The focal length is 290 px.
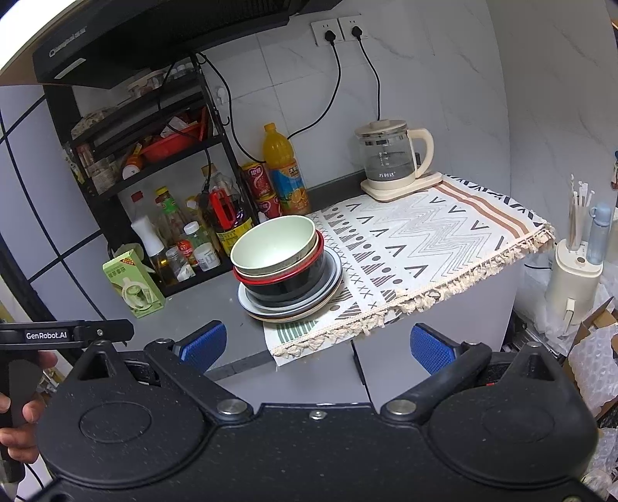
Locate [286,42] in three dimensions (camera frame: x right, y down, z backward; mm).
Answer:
(-87, -593, -638)

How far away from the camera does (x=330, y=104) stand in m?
0.747

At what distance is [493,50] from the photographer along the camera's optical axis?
2.566 ft

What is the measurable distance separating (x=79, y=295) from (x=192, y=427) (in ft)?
3.787

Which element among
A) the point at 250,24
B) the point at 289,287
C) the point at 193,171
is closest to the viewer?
the point at 289,287

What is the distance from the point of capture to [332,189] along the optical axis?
2.812 feet

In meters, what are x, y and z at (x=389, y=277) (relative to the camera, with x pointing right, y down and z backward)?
(0.128, 0.040, -0.505)

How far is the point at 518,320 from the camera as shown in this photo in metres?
0.794

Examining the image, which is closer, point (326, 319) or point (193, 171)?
point (326, 319)

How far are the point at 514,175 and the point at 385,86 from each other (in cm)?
78.1

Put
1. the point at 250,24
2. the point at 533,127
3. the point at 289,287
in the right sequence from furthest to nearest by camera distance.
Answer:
the point at 533,127, the point at 250,24, the point at 289,287

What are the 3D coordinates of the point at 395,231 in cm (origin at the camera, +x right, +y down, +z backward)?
(17.4, -5.4, -62.2)

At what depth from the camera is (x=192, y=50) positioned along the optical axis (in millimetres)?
534

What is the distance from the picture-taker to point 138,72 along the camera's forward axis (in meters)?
0.544

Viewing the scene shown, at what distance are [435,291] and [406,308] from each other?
64 millimetres

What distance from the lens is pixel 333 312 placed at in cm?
46.7

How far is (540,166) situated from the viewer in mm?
900

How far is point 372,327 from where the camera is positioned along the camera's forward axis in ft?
1.515

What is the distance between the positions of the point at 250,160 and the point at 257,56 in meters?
0.307

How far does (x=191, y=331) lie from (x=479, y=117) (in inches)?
47.34

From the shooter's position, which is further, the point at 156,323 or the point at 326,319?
the point at 156,323

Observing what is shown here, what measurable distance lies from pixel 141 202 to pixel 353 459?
0.829m
